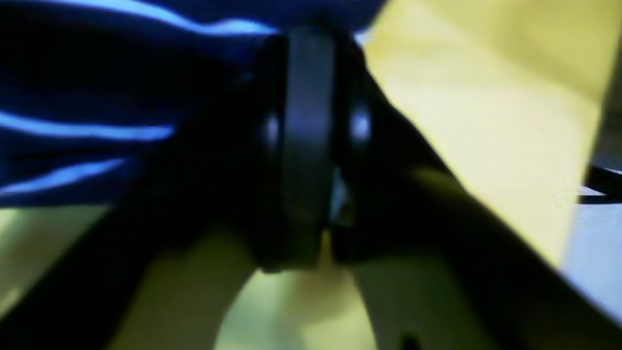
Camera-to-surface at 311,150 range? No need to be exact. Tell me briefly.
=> 10 centimetres, roughly.
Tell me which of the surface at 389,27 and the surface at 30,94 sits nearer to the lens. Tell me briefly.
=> The surface at 30,94 is closer to the camera.
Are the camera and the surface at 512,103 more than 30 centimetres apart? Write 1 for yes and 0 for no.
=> 0
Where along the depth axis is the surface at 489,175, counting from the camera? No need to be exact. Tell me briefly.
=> I'd estimate 15 centimetres.
